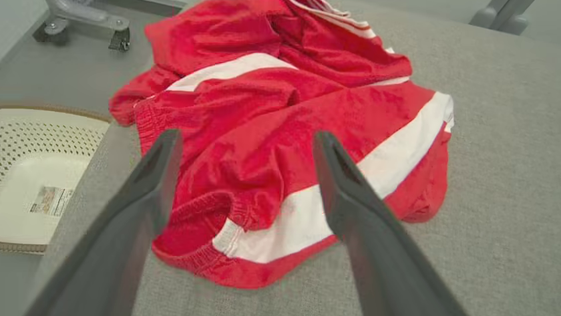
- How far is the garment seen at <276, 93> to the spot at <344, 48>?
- ~9.2 centimeters
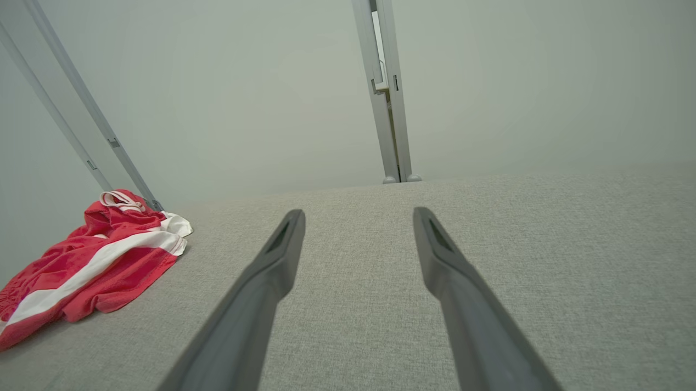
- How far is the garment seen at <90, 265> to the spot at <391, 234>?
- ~38.7 centimeters
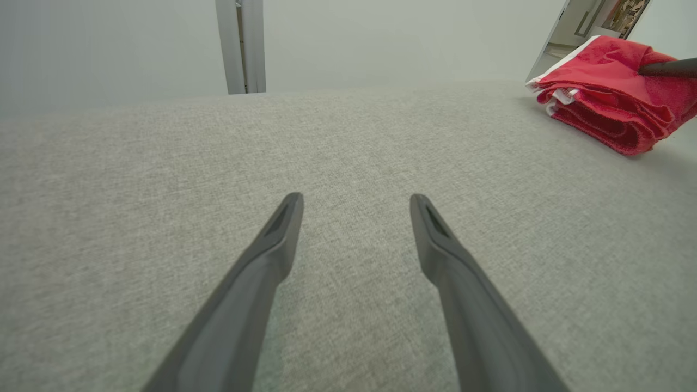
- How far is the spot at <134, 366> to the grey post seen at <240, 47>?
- ~55.5 centimeters
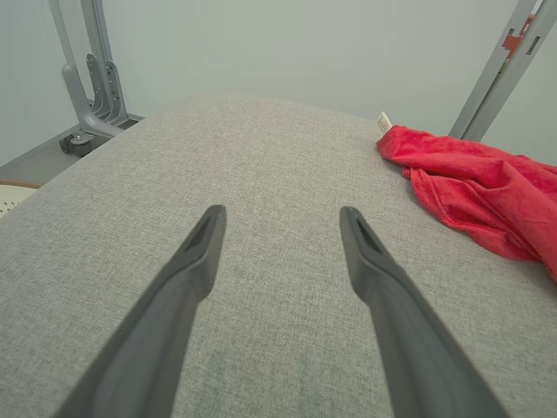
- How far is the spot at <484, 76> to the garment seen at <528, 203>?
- ~54.4 centimeters
